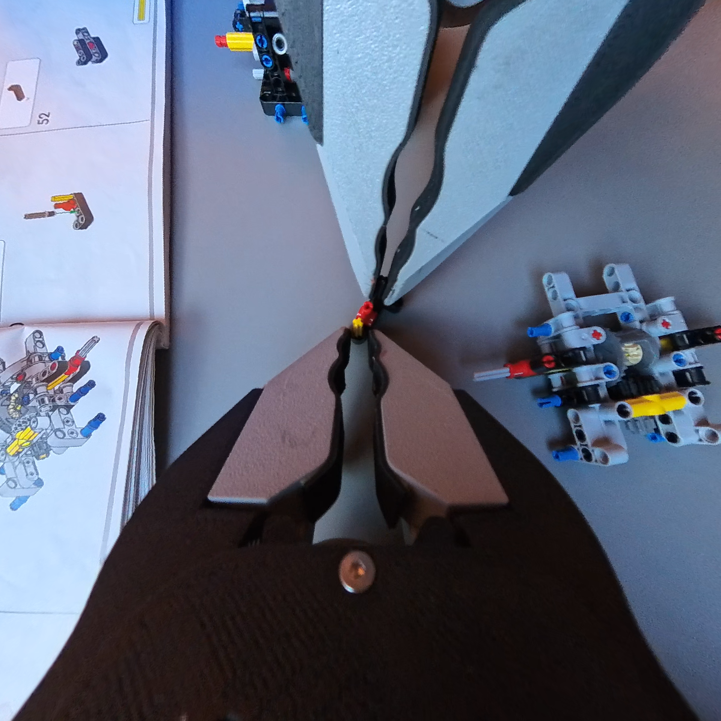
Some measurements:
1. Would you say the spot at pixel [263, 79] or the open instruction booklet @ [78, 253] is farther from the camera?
The spot at pixel [263, 79].
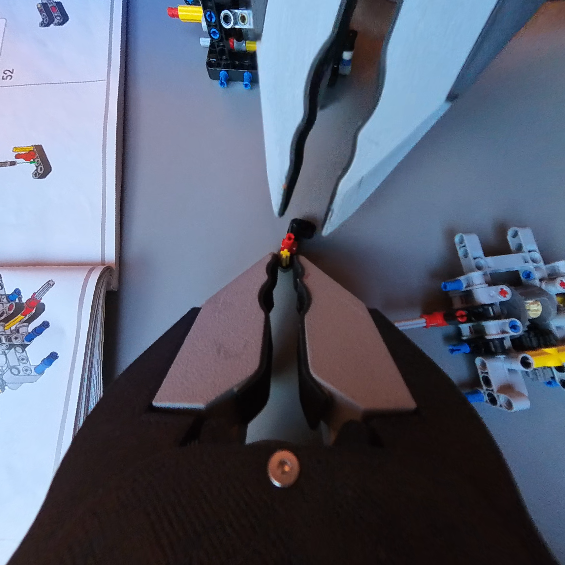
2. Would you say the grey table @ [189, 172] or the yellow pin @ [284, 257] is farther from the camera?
The grey table.
